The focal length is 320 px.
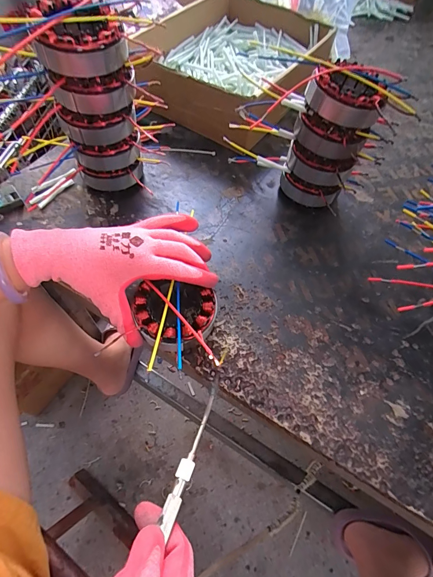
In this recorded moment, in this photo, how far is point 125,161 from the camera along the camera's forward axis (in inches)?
15.81

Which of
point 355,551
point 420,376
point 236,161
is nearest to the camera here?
point 420,376

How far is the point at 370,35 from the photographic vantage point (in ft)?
2.503

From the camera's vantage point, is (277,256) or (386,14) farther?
(386,14)

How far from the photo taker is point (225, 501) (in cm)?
73.5

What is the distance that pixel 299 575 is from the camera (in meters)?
0.672

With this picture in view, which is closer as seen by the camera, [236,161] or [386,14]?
[236,161]

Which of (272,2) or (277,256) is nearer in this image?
(277,256)

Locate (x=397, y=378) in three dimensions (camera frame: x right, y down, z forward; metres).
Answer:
(0.193, 0.096, 0.338)

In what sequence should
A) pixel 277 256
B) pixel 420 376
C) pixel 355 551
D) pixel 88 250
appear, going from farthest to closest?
pixel 355 551 → pixel 277 256 → pixel 420 376 → pixel 88 250

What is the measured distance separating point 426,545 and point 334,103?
0.680 m

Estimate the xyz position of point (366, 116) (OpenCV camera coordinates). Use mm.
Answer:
(162, -185, 342)

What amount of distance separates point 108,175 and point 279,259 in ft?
0.816

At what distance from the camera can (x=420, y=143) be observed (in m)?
0.562

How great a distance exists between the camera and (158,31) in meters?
0.533

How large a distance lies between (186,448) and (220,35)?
35.51 inches

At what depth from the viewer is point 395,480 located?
0.288m

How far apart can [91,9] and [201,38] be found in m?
0.379

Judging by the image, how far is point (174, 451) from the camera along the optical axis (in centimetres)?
78.9

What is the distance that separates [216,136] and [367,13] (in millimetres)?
670

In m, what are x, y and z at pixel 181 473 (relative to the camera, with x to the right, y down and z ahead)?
(-0.028, 0.148, 0.252)

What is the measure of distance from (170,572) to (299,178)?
0.425 meters

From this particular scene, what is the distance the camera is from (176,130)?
1.670 ft
